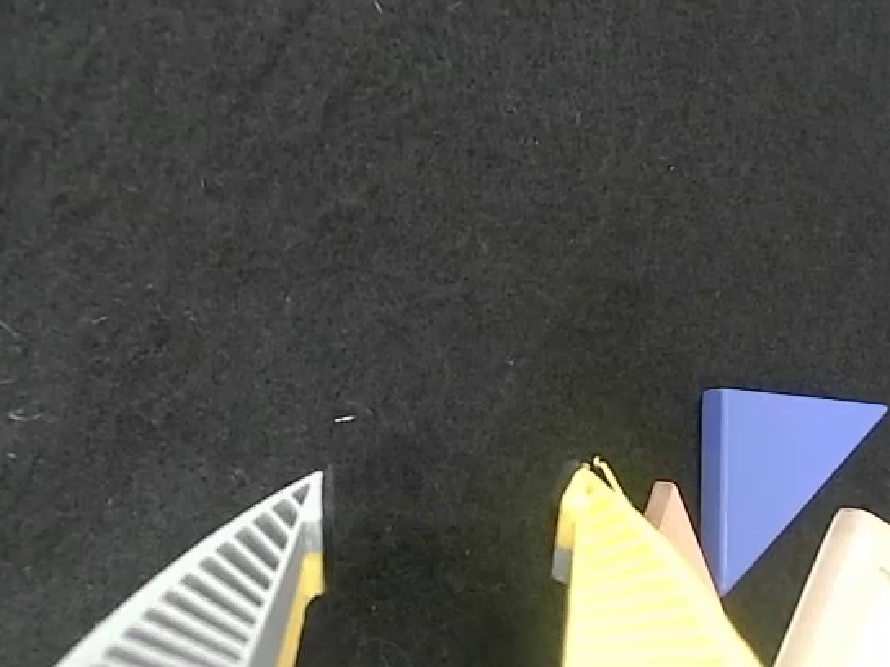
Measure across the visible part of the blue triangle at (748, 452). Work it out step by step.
True size ≈ 3.1 cm
Edge pixels: (702, 412), (806, 503)
Apparent size = √((806 - 702)² + (503 - 412)²) = 138 px
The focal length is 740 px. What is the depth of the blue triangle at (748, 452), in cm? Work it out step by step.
Depth = focal length · true size / apparent size = 740 · 3.1 / 138 = 16.6 cm
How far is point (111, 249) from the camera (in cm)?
15.1
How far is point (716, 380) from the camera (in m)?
0.18
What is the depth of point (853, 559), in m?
0.17
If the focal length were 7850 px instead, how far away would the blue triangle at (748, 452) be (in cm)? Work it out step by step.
Depth = focal length · true size / apparent size = 7850 · 3.1 / 138 = 176.3 cm
